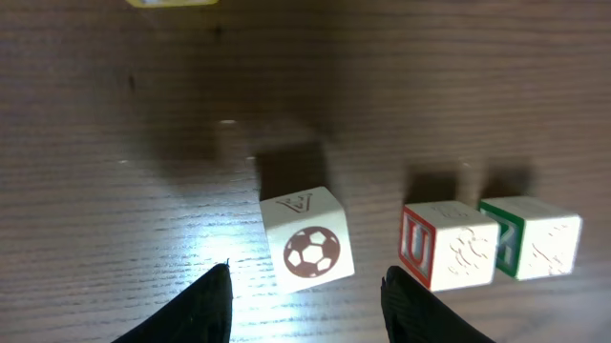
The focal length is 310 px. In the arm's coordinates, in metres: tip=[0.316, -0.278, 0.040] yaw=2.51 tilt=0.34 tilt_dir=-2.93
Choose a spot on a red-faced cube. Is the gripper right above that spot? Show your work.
Red-faced cube: pixel (449, 243)
Going straight down, the gripper lands at: (292, 250)
Gap right in the image: about 0.066 m
Gap up in the image: about -0.002 m
Image right, in the arm's axes = (cos(yaw), sin(yaw)) = (cos(2.51), sin(2.51)) = (-0.807, 0.590)
Image up, in the arm's axes = (-sin(yaw), cos(yaw)) = (-0.590, -0.807)
Move = gap right * image right + gap up * image up = 0.066 * (-0.807, 0.590) + (-0.002) * (-0.590, -0.807) = (-0.052, 0.041) m
Target = tip + move = (0.316, -0.278) + (-0.052, 0.041) = (0.264, -0.237) m
Distance to move = sqrt((-0.052)^2 + 0.041^2) = 0.066 m
Lined up (within 0.02 m)? 0.066 >= 0.02, so no
